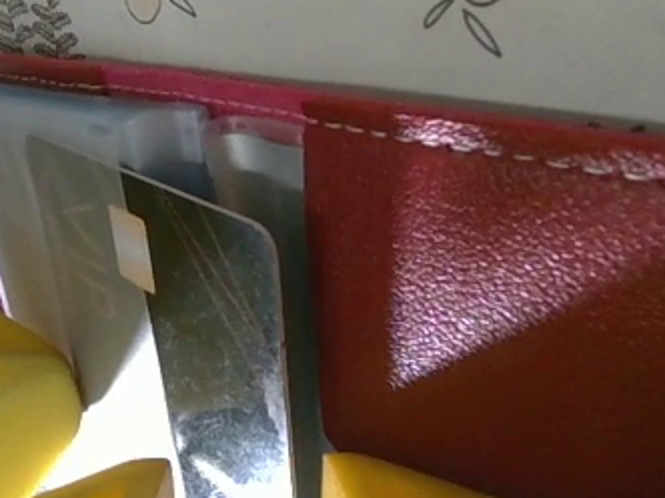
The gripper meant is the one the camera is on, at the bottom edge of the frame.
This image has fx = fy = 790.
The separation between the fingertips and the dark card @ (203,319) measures 22 millimetres.
